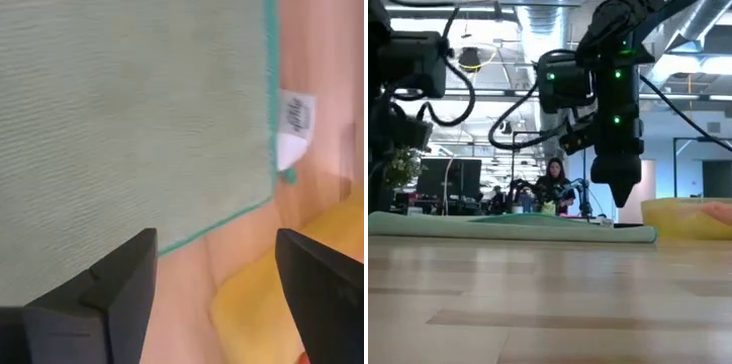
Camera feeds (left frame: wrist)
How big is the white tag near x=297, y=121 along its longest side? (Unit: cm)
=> 4.3cm
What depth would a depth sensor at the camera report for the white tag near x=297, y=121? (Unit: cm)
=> 20.3cm
